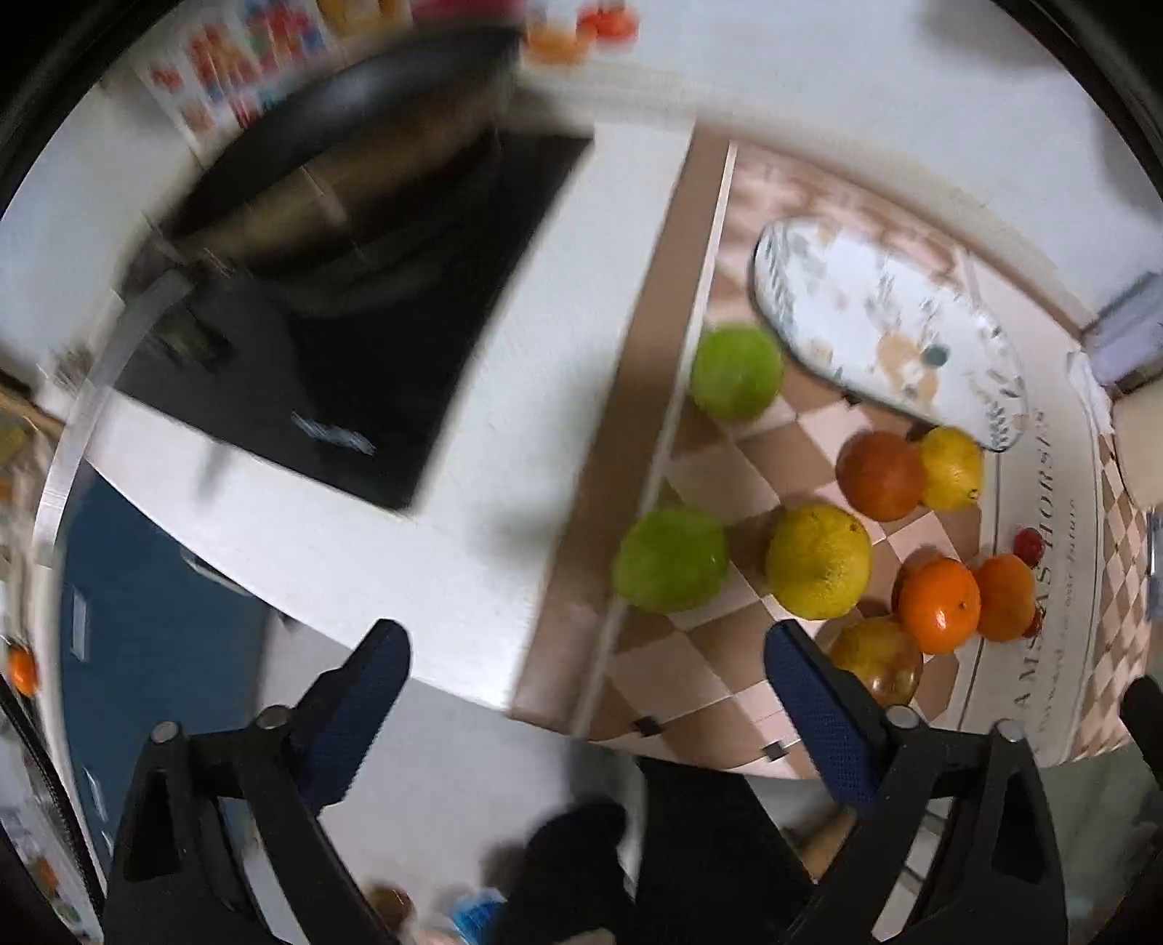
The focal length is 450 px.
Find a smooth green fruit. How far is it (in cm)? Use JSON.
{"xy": [672, 563], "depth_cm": 20.3}
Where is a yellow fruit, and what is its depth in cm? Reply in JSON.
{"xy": [821, 552], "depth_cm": 19.4}
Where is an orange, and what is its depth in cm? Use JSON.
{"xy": [938, 608], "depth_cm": 19.5}
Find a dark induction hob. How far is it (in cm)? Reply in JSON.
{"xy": [341, 395], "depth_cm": 27.5}
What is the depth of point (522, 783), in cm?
91.5
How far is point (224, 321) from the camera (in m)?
0.301
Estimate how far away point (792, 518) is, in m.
0.213
